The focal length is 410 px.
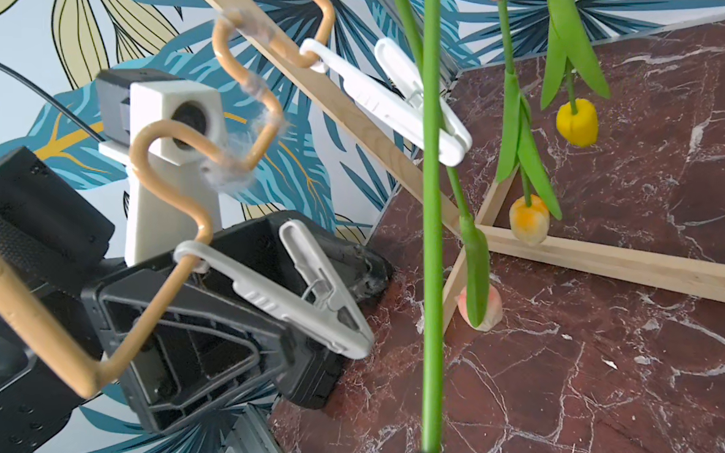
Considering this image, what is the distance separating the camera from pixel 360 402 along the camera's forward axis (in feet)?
1.865

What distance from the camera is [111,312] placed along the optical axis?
18.2cm

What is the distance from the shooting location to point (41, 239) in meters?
0.242

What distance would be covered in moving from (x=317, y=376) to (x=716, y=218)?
51.5 cm

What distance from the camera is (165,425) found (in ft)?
0.627

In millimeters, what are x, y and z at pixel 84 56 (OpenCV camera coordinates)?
(-351, -204, 601)

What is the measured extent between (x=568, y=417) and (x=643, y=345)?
93 mm

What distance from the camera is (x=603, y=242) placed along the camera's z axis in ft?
1.366

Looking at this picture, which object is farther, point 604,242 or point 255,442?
point 255,442

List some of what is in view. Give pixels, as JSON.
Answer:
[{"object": "orange flower", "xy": [529, 222]}, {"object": "pink flower", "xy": [496, 308]}, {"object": "yellow flower", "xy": [576, 122]}]

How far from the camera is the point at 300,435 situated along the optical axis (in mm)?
628

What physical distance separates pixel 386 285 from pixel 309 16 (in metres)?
0.451

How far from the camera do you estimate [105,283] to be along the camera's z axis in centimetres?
19.8

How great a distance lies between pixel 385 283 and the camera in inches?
25.47

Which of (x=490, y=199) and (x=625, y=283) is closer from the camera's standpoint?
(x=625, y=283)

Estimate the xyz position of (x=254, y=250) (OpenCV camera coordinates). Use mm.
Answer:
(-58, 13, 243)

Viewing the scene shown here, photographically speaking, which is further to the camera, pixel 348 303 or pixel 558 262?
pixel 558 262

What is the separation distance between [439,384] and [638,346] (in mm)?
346
